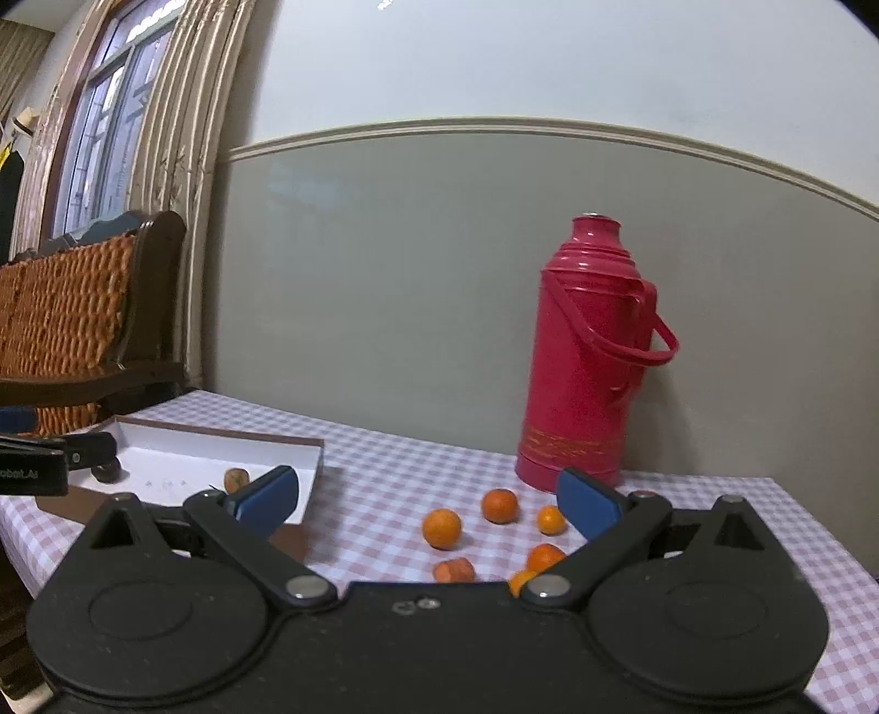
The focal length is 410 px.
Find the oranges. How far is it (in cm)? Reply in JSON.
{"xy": [443, 529], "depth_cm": 36.8}
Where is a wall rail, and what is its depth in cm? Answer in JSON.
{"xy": [495, 127], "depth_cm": 61.1}
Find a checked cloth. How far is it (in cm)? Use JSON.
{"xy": [385, 473], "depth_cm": 54.5}
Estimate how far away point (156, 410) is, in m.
0.644
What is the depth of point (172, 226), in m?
0.731
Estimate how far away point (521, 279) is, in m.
0.639
